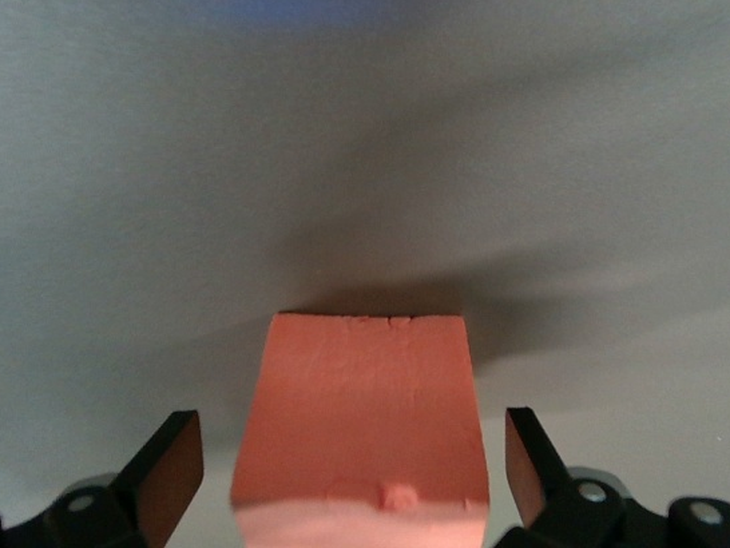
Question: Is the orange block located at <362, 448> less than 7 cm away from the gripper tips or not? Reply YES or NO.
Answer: YES

